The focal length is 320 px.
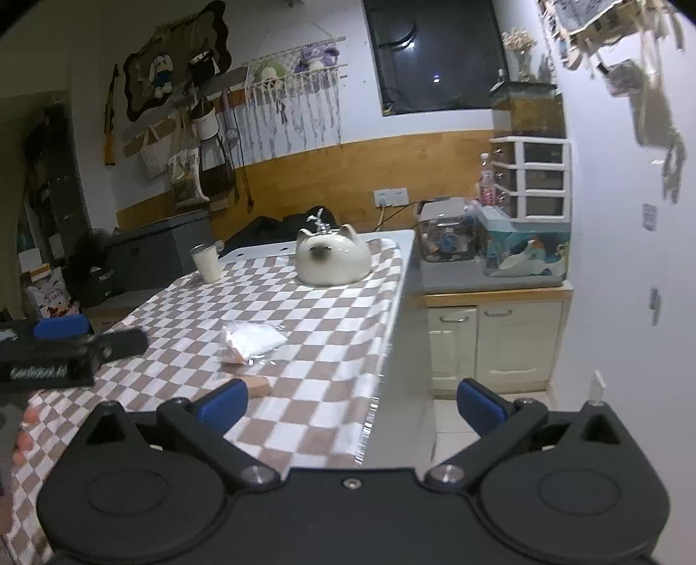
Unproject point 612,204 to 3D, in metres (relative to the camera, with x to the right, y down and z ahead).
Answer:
(0.671, -0.256, 0.619)

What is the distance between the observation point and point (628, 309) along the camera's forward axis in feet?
1.918

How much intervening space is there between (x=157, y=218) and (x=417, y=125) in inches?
68.63

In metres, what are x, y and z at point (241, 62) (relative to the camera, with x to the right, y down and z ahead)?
(-0.629, -1.315, 1.338)

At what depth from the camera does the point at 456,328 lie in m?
1.136

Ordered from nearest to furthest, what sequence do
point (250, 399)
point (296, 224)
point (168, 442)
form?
point (168, 442) → point (250, 399) → point (296, 224)

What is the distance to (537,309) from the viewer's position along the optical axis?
41.14 inches

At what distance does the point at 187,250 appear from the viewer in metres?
1.604

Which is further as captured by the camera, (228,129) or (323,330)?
(228,129)

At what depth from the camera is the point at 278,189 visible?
5.393 feet

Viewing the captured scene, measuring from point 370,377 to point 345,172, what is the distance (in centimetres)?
137.8

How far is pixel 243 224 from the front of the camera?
1.765 m

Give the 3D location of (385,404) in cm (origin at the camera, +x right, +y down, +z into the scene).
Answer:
(3.8, 13.0, 39.5)

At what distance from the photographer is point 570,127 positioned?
760 millimetres

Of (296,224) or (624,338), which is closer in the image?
(624,338)

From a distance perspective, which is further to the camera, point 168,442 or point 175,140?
point 175,140

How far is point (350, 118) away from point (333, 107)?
109 millimetres

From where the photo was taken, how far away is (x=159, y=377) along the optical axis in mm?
449

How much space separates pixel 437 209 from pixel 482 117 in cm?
56.8

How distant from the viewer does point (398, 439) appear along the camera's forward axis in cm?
47.0

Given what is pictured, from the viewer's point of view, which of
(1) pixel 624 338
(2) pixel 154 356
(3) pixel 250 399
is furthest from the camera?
(1) pixel 624 338

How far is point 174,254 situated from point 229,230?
38.5 centimetres

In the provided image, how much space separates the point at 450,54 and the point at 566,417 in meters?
1.756
